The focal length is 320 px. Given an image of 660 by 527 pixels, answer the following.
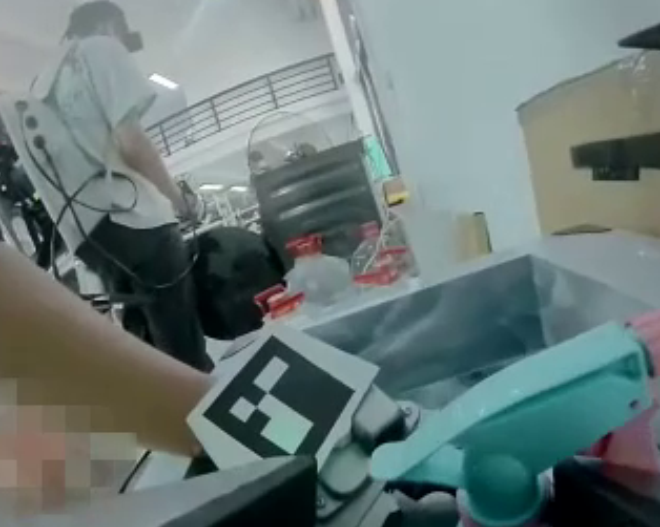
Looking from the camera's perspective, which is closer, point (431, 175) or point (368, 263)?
point (368, 263)

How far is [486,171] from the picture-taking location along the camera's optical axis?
0.763 meters

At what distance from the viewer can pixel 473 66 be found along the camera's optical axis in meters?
0.643

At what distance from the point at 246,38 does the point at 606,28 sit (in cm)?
604.8

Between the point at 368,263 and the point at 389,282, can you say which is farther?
the point at 368,263

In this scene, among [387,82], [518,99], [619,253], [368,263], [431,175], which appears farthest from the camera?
[387,82]

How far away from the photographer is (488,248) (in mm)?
911

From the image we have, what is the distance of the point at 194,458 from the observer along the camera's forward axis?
0.206 m

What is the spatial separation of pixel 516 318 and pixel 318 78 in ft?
19.144

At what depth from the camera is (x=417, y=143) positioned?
4.945 feet

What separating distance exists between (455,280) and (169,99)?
647.8cm

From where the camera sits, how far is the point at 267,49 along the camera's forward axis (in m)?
4.986

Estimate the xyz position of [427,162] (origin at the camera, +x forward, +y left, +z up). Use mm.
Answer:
(1419, -434, 481)

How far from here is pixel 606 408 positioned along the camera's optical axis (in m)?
0.048

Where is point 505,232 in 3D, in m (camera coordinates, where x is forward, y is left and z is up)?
(0.750, -0.453, 0.093)

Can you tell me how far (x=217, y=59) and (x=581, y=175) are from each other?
609.3 centimetres

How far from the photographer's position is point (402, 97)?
152.8 cm
